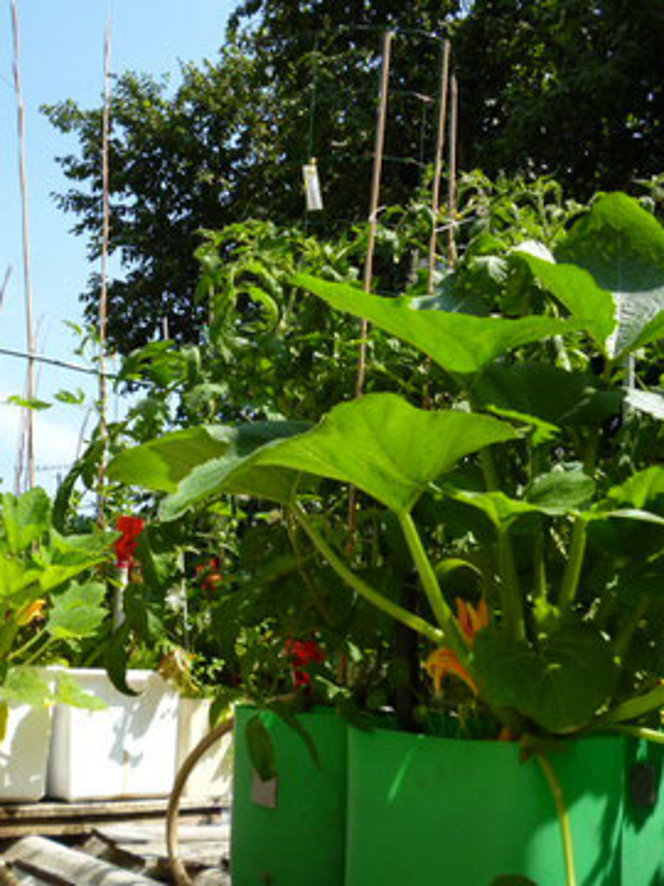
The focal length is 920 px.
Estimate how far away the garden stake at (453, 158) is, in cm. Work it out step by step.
Edge pixels: (452, 72), (452, 266)
True size ≈ 29.5 cm
Apparent size = 266 − 72 = 194 px
Depth = focal length × true size ÷ apparent size = 920 × 29.5 ÷ 194 = 139.9 cm
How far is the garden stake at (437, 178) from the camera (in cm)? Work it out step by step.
Edge pixels: (447, 37), (431, 290)
True size ≈ 36.2 cm
Apparent size = √((447 − 431)² + (290 − 37)²) = 254 px
Depth = focal length × true size ÷ apparent size = 920 × 36.2 ÷ 254 = 131.1 cm
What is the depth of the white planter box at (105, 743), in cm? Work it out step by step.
Edge pixels: (51, 734), (178, 734)
True size ≈ 27.2 cm
Apparent size = 178 − 51 = 127 px
Depth = focal length × true size ÷ apparent size = 920 × 27.2 ÷ 127 = 197.0 cm
